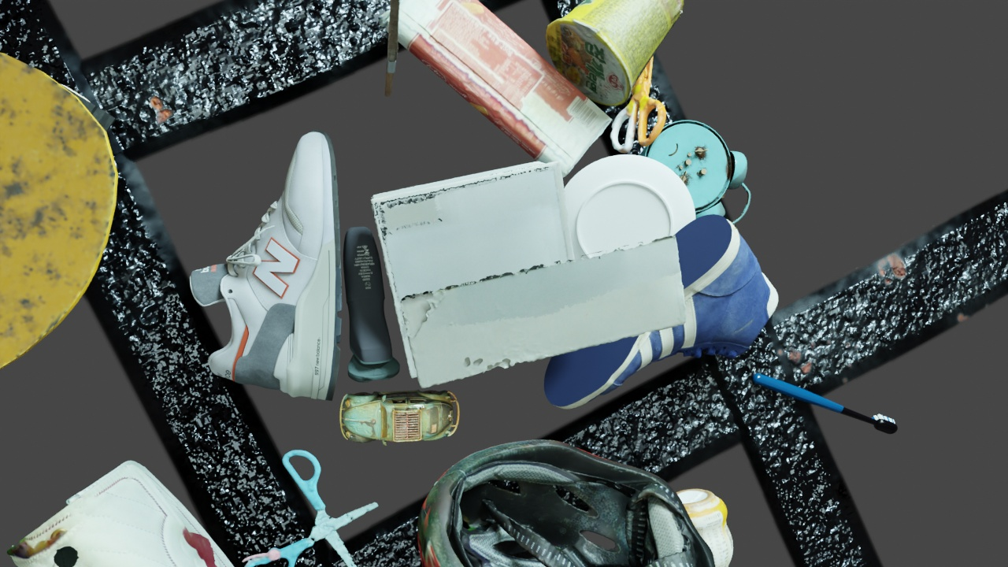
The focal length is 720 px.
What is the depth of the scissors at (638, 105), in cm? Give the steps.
Edge pixels: (653, 64), (610, 139)
Real size across the line of sight ~ 8.5 cm
Size in pixels = sqrt((653 - 610)**2 + (139 - 64)**2) = 86 px
Distance = focal length * real size / size in pixels = 720 * 8.5 / 86 = 71.2 cm
